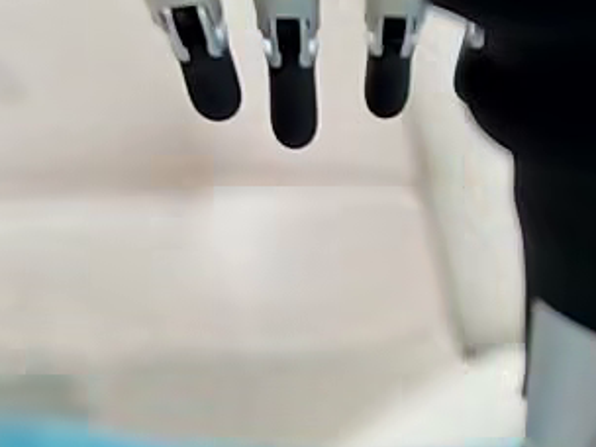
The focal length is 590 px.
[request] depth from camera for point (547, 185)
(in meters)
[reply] Approximately 0.065 meters.
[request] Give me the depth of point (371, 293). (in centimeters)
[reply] It's about 45.5 centimeters away.
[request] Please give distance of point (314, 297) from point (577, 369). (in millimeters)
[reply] Around 326 millimeters, point to point.
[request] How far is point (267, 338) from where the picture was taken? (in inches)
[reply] Looks like 14.1 inches.
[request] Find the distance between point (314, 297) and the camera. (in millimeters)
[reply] Approximately 399 millimeters.
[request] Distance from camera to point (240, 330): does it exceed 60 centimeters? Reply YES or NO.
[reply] NO.
